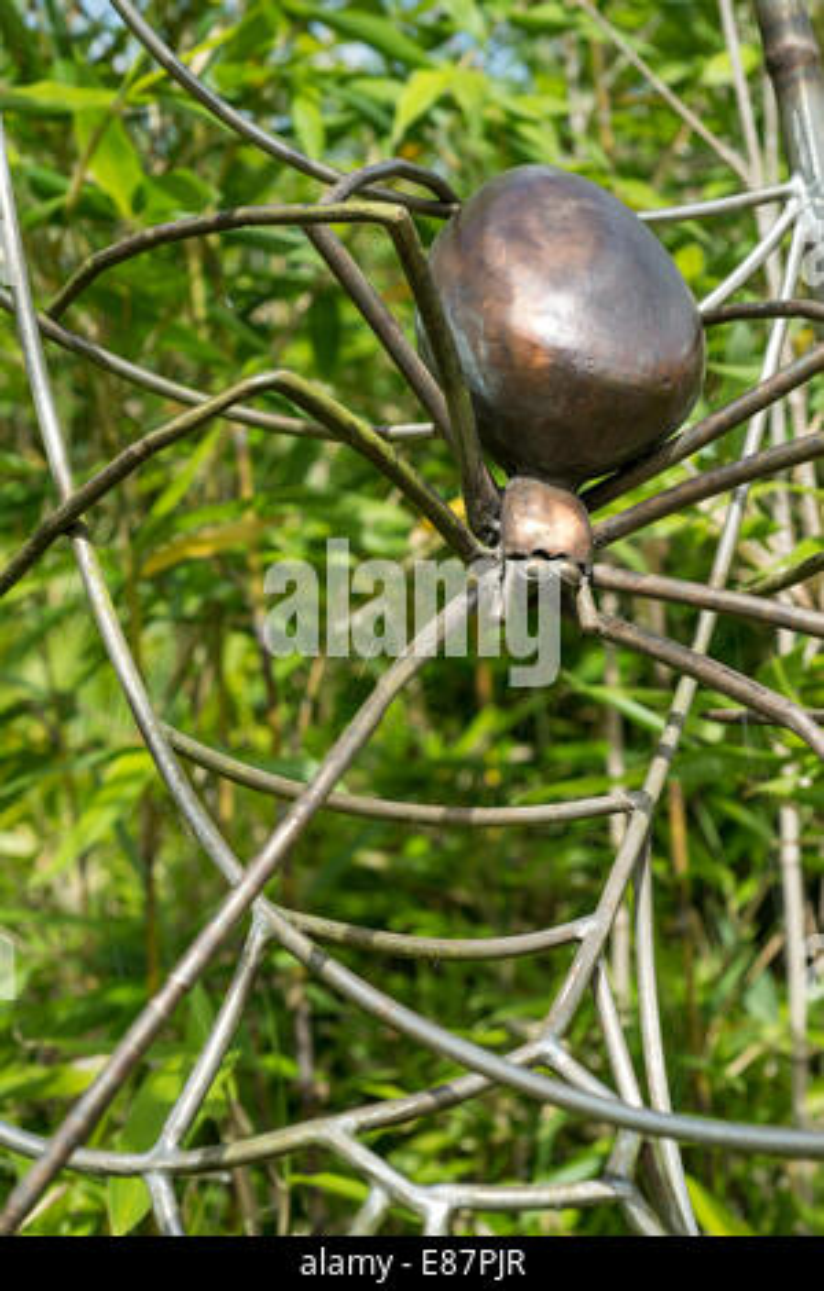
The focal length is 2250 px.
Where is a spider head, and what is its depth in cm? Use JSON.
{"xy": [545, 523], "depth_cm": 114.8}
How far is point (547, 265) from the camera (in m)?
1.182
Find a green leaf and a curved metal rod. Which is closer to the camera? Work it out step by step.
Green leaf: at (108, 155), depth ≈ 201.7 cm
Curved metal rod: at (402, 808), depth ≈ 128.3 cm
Comparison: 128.3 < 201.7
Closer: curved metal rod
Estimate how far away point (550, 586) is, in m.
1.134
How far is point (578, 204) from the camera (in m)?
1.208
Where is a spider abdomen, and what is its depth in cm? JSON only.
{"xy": [567, 325], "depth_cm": 116.7}
